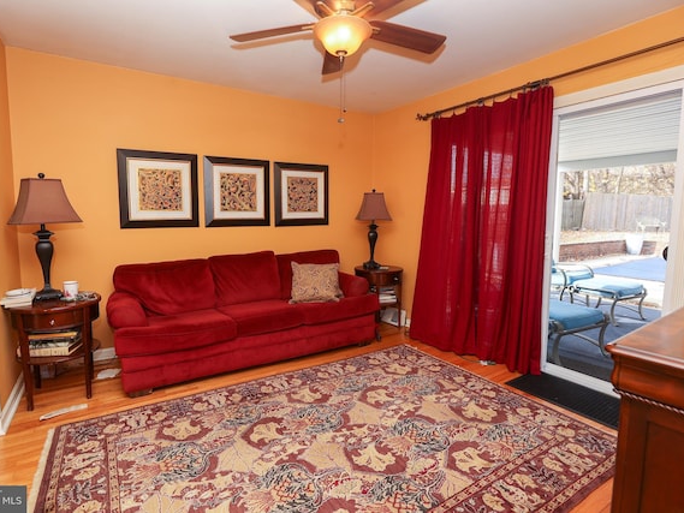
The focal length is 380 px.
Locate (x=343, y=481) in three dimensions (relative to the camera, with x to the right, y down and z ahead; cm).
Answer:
(0, 111, 186)

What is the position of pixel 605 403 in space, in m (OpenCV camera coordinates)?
(1.82, 1.02, 2.70)

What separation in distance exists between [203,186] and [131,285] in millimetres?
1152

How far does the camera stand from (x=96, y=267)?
128 inches

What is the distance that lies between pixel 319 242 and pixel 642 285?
3.84m

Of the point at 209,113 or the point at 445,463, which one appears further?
the point at 209,113

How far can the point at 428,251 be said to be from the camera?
13.1 feet

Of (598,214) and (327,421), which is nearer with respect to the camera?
(327,421)

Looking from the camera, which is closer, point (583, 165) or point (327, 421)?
point (327, 421)

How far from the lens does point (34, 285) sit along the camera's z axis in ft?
9.85

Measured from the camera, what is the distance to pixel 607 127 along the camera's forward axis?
3.97 m

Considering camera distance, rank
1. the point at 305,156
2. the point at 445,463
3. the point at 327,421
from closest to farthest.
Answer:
the point at 445,463 → the point at 327,421 → the point at 305,156

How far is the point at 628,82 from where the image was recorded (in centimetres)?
262

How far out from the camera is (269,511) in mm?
1660

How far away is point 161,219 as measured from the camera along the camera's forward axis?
137 inches

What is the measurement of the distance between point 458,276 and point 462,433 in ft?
5.46

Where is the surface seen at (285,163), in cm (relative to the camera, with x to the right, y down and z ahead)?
(-63, -102, 413)

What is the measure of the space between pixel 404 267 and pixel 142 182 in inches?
114

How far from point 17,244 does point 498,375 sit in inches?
157

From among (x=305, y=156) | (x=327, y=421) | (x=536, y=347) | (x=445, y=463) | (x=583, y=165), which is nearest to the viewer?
(x=445, y=463)

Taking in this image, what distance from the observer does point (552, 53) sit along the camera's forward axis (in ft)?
9.89

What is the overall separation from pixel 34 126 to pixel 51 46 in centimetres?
63

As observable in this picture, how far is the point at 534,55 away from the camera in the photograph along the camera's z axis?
10.1 feet
